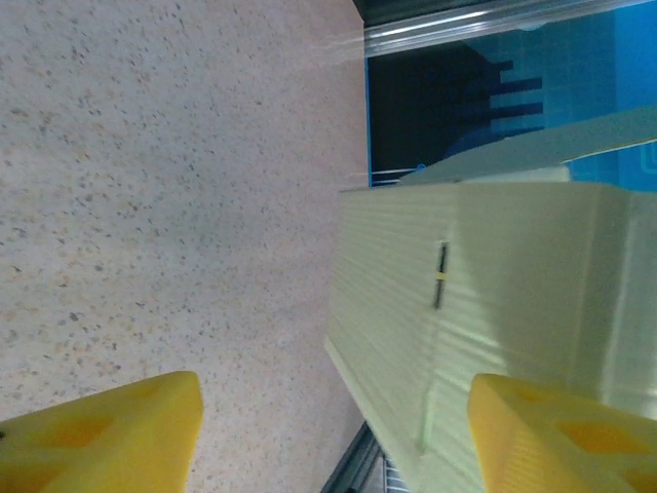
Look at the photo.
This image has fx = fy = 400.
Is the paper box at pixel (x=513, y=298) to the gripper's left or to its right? Right
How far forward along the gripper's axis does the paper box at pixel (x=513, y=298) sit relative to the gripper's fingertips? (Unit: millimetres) 13mm
